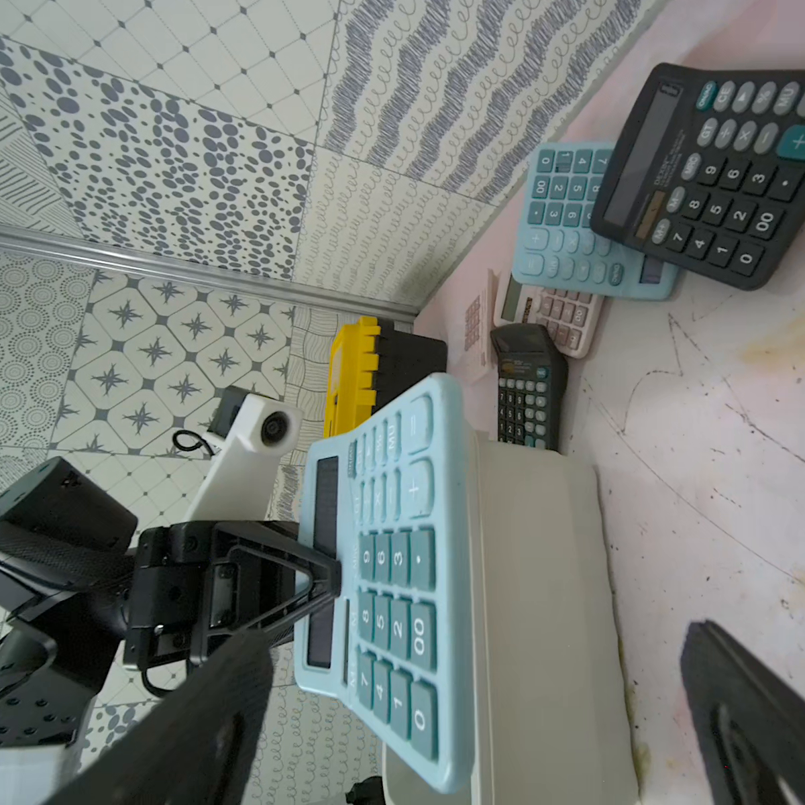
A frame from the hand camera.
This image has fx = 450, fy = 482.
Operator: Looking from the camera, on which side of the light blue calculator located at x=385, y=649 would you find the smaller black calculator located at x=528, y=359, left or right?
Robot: Right.
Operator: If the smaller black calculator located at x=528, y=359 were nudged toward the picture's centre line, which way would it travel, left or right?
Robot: Left.
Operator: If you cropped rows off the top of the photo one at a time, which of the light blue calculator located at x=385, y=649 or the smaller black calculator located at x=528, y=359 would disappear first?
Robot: The smaller black calculator.
